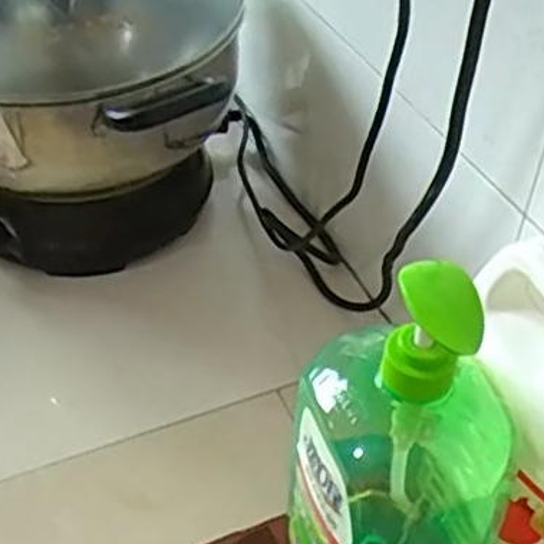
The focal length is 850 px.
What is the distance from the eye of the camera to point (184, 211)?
88.7cm

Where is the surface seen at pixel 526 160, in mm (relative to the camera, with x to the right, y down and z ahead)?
(159, -70, 555)

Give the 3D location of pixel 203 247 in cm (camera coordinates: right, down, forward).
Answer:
(-7.3, -2.6, 89.9)

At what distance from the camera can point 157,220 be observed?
870mm

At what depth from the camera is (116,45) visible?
0.847 m

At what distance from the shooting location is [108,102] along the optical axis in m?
0.663

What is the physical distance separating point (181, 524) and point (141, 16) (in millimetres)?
491

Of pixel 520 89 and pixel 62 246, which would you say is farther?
pixel 62 246

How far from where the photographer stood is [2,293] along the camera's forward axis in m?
0.840

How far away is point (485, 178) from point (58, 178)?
0.367m

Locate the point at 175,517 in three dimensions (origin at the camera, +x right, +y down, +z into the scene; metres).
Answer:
(-0.077, 0.196, 0.664)

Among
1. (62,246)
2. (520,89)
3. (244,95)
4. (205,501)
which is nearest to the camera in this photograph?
(520,89)

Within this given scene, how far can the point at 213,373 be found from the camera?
0.915m

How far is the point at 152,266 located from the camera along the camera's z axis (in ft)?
2.898

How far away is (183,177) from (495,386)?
499 mm

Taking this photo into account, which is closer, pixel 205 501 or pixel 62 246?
pixel 205 501

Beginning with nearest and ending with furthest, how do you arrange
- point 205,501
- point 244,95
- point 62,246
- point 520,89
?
1. point 520,89
2. point 205,501
3. point 62,246
4. point 244,95

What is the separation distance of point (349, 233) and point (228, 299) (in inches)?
5.82

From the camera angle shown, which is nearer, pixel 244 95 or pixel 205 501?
pixel 205 501

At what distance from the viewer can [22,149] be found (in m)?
0.737

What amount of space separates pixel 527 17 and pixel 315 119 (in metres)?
0.382

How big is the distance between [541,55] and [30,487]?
1.548 ft

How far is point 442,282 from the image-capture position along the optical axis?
38.2 cm
